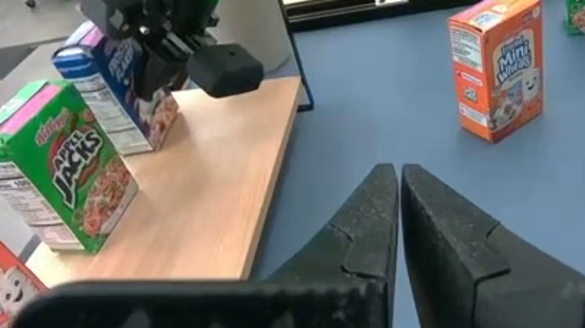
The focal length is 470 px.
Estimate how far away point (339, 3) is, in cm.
72.9
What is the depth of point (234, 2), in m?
0.545
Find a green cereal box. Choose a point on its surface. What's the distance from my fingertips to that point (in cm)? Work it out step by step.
Where the fingertips would meet: pixel (398, 183), depth ≈ 11.0 cm
Green cereal box: pixel (39, 148), depth ≈ 32.2 cm
Forward = object depth - fingertip depth = 32.2 - 11.0 = 21.2 cm
Right of the fingertips ≈ -23.0 cm
Down from the fingertips ≈ 1.4 cm
Distance = √(forward² + right² + down²) = √(21.2² + (-23.0)² + 1.4²) = 31.3 cm
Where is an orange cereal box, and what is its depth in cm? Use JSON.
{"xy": [497, 41], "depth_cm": 38.6}
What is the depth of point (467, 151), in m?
0.437
